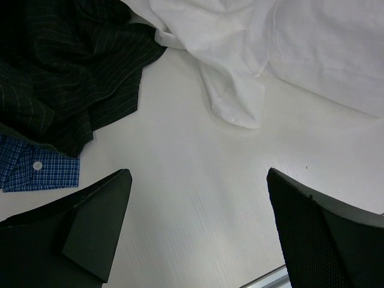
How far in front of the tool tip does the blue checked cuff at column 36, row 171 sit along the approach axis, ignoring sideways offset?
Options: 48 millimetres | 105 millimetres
105 millimetres
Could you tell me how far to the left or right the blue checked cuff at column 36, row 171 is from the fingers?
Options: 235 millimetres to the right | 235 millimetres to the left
235 millimetres to the left
